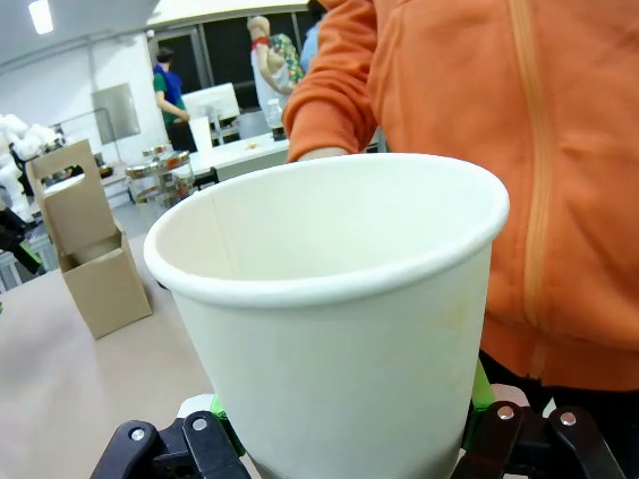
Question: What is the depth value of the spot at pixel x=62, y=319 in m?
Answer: Roughly 0.50 m

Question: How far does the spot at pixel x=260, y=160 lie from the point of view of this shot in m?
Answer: Roughly 1.57 m

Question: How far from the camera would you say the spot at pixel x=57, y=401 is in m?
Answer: Roughly 0.33 m

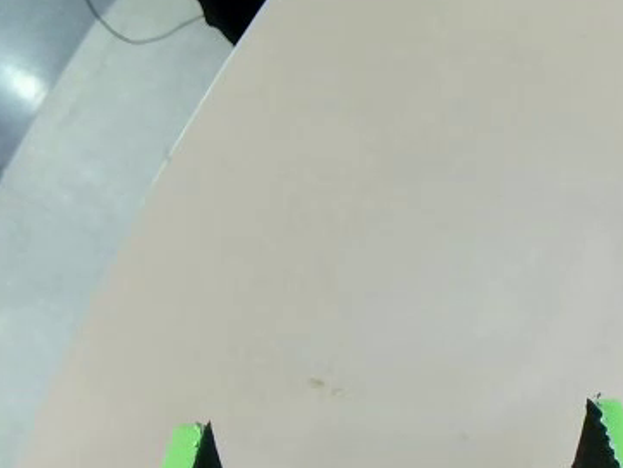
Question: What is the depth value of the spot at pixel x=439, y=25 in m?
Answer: Roughly 0.43 m

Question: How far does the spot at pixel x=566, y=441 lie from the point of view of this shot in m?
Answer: Roughly 0.32 m

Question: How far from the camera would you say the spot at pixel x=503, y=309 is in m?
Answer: Roughly 0.36 m

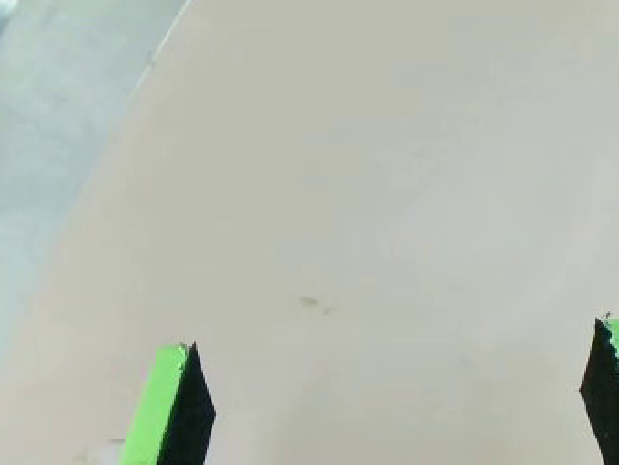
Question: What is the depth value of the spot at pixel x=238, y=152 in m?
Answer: Roughly 0.41 m

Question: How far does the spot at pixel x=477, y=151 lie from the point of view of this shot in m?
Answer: Roughly 0.37 m

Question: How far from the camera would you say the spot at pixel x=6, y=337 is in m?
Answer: Roughly 1.49 m

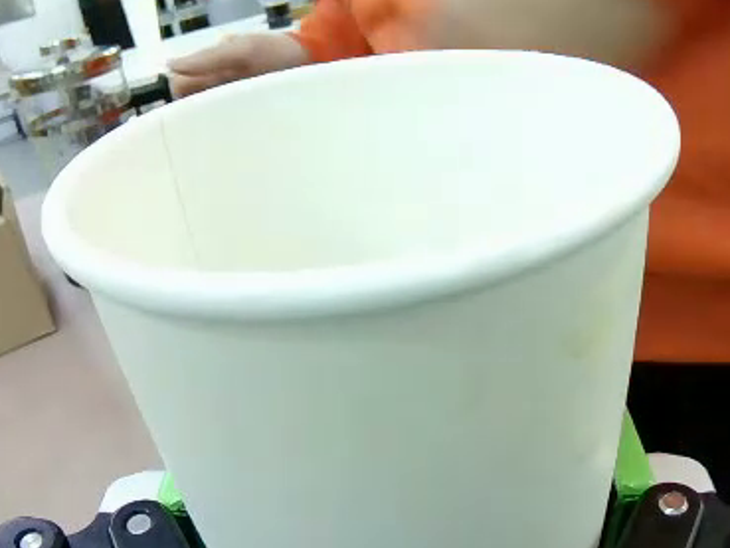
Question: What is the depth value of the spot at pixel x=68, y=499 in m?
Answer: Roughly 0.32 m

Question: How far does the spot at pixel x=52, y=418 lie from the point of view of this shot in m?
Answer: Roughly 0.38 m

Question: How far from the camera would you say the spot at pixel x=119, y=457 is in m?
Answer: Roughly 0.34 m

